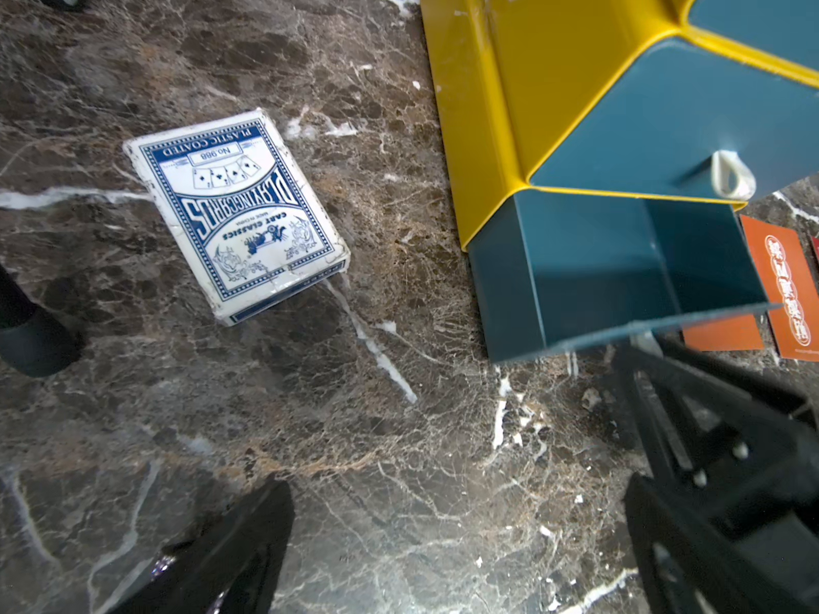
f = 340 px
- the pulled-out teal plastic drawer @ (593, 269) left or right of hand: right
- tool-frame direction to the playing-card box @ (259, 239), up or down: up
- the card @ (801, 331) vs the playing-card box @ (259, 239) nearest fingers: playing-card box
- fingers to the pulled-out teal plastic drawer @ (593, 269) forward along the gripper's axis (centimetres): 17.3
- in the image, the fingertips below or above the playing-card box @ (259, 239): below
